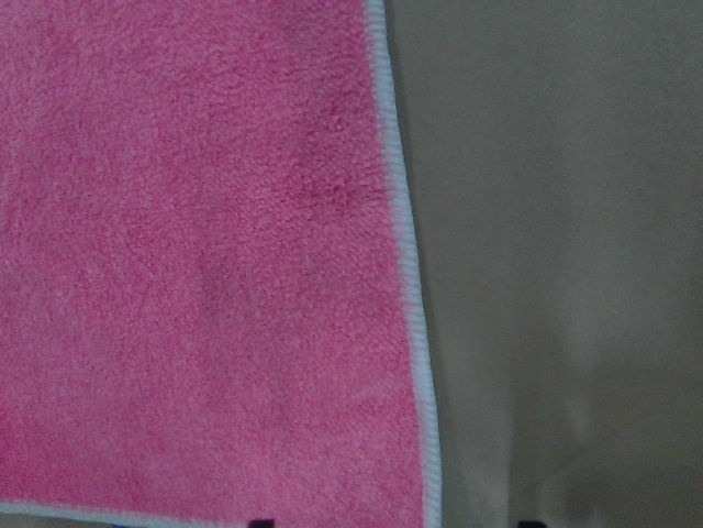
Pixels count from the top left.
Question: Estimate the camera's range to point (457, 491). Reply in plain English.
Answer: The camera is separated from point (457, 491) by 16.2 centimetres.

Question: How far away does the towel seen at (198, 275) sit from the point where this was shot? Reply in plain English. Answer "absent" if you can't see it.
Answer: Relative to the camera, the towel seen at (198, 275) sits at a depth of 18.6 centimetres.

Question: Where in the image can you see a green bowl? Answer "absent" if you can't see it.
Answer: absent

